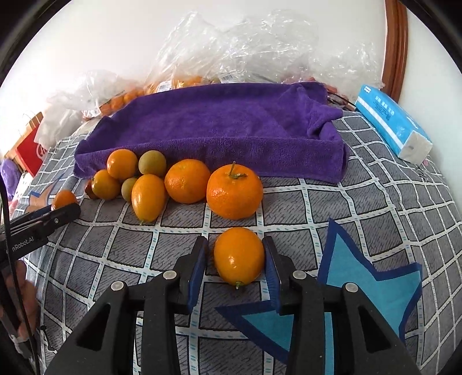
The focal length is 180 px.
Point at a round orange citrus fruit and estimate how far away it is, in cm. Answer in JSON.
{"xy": [234, 189], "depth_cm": 11.9}
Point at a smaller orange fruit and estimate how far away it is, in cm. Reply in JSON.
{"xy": [238, 250], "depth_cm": 9.7}
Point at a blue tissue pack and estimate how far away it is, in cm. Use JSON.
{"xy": [369, 99], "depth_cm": 21.1}
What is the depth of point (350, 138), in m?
0.209
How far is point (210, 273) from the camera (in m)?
0.109
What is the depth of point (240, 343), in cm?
7.5
